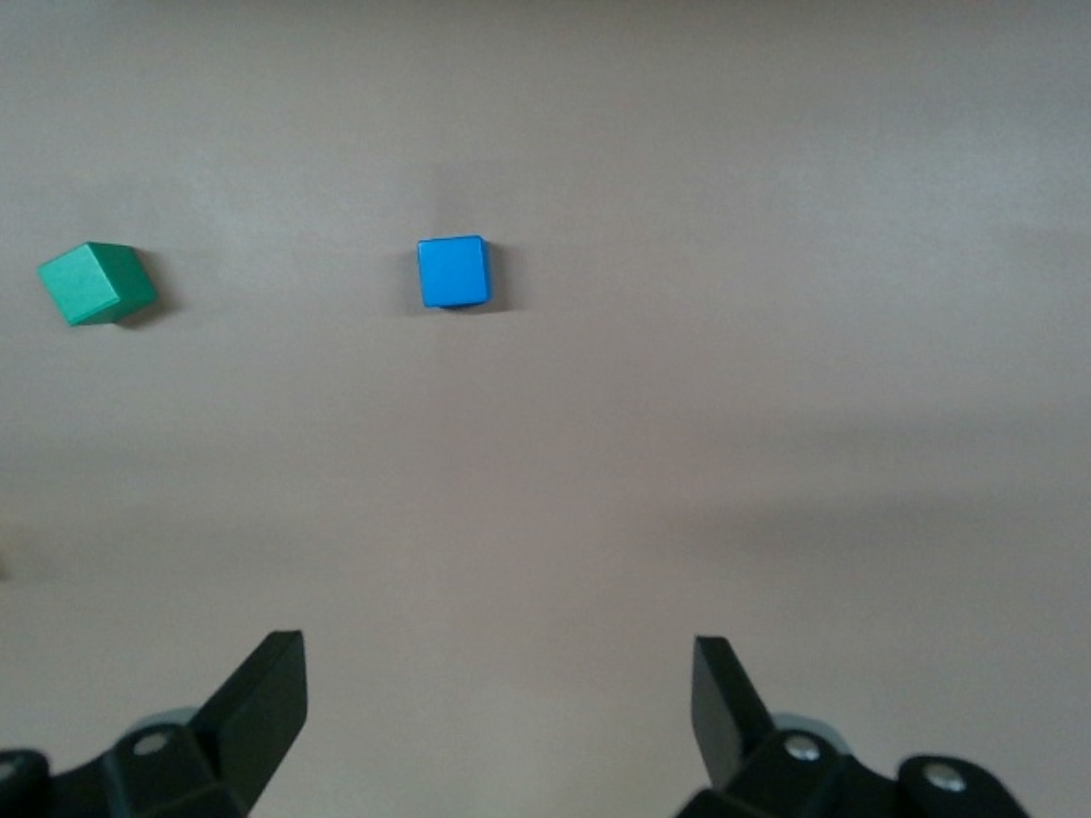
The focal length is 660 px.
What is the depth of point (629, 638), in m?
0.599
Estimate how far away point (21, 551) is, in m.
0.597
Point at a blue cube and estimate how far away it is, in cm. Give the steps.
Location: (452, 263)
Opposite edges: (451, 237), (457, 306)
Size in the image = √((457 − 451)² + (306 − 237)²) = 69 px
Actual size ≈ 5.1 cm
Depth = focal length × actual size / size in the image = 660 × 5.1 / 69 = 48.8 cm
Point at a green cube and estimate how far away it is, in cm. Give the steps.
Location: (96, 282)
Opposite edges: (79, 246), (115, 319)
Size in the image = √((115 − 79)² + (319 − 246)²) = 81 px
Actual size ≈ 5.9 cm
Depth = focal length × actual size / size in the image = 660 × 5.9 / 81 = 48.1 cm
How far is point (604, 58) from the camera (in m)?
0.513
